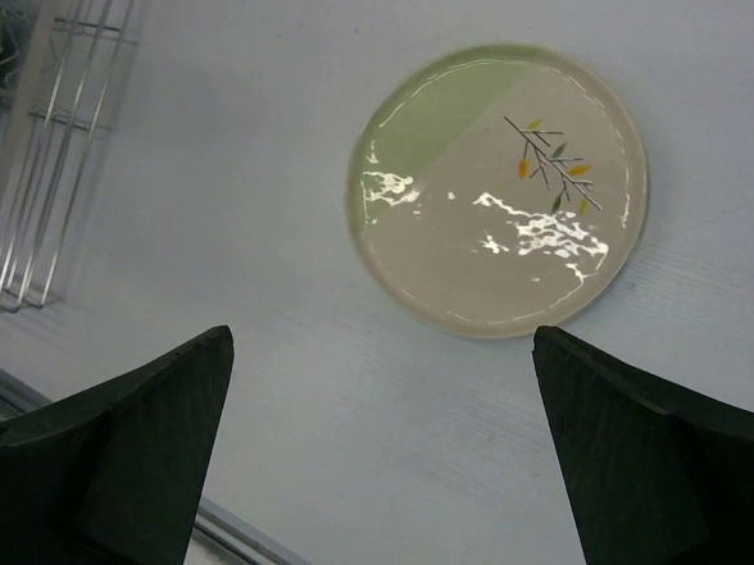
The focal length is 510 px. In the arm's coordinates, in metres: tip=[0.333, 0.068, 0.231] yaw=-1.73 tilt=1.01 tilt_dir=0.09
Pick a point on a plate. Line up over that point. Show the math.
Plate: pixel (496, 186)
Spot straight below the gripper: (499, 330)
Gap right in the image ≈ 0.001 m
Gap up in the image ≈ 0.108 m
Image right, in the arm's axes = (cos(yaw), sin(yaw)) = (cos(-1.73), sin(-1.73)) = (-0.159, -0.987)
Image up, in the arm's axes = (-sin(yaw), cos(yaw)) = (0.987, -0.159)
Move = gap right * image right + gap up * image up = 0.001 * (-0.159, -0.987) + 0.108 * (0.987, -0.159) = (0.106, -0.018) m
New position = tip + move = (0.333, 0.068) + (0.106, -0.018) = (0.439, 0.050) m
Length of the move = sqrt(0.106^2 + (-0.018)^2) = 0.108 m
Already lined up (within 0.02 m)? 0.108 >= 0.02, so no
